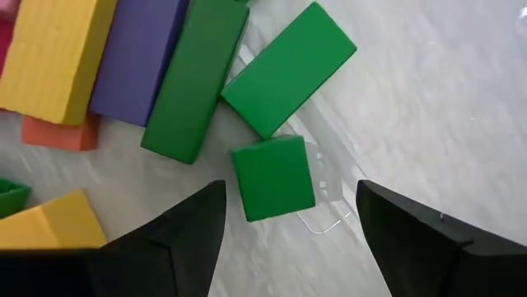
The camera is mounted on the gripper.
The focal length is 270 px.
<question>If you guide a person sharing the camera's view toward the purple block at (135, 57) by clock directions, with 12 straight ahead, is it closer to 9 o'clock or 3 o'clock?</question>
<answer>9 o'clock</answer>
<question>To spot the purple block at (135, 57) near the beginning of an edge-to-edge sweep of the photo, should the sweep begin at the right or left edge?</question>
<answer>left</answer>
